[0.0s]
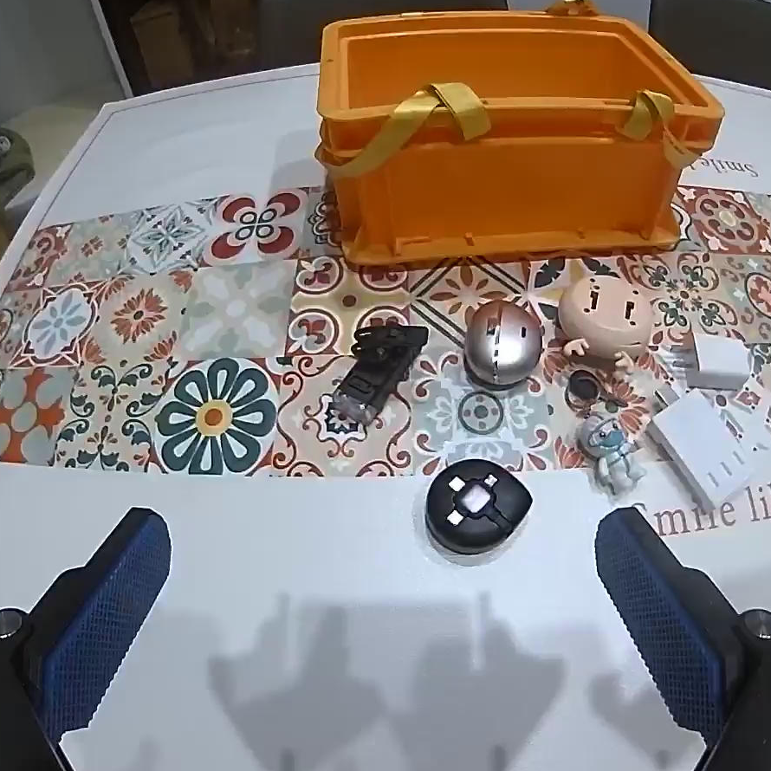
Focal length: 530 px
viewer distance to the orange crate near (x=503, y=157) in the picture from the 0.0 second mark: 13.3in
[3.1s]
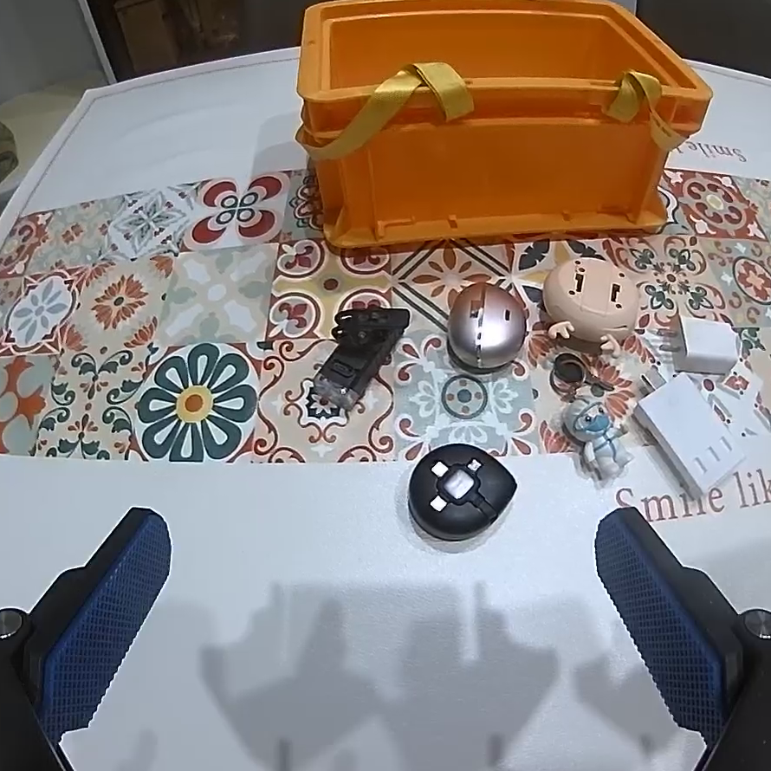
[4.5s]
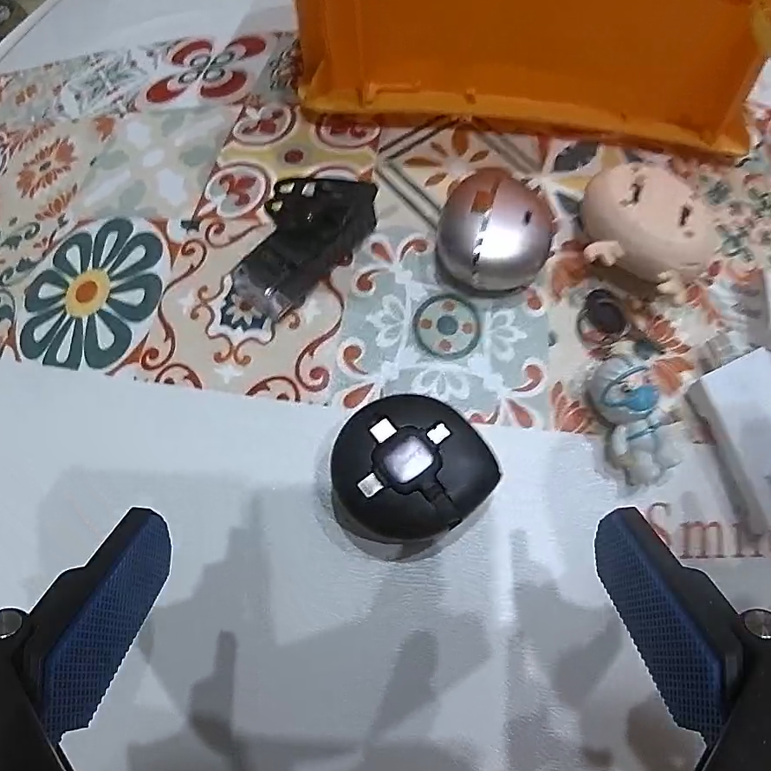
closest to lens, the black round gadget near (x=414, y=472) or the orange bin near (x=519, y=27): the black round gadget
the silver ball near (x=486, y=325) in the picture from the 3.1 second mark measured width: 2.1in
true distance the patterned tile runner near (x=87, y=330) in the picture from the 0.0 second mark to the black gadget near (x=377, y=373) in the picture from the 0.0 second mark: 10.7in
